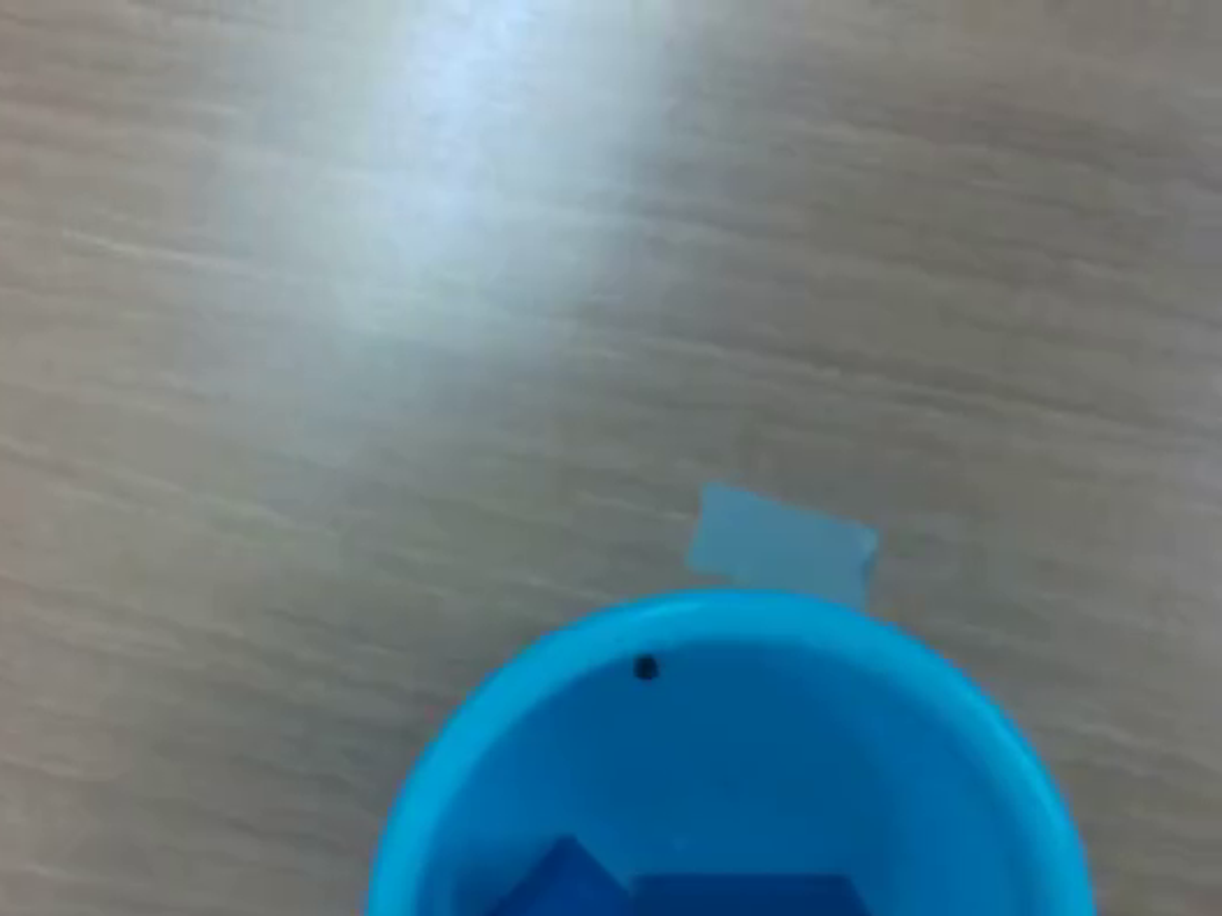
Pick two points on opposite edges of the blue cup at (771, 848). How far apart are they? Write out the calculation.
True span ≈ 9.6 cm
Endpoints: (379, 855), (1079, 843)
Span in the image = sqrt((1079 - 379)^2 + (855 - 843)^2) = 700 px
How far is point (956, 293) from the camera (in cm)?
26.5
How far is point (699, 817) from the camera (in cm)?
26.7
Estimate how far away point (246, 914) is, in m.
0.274
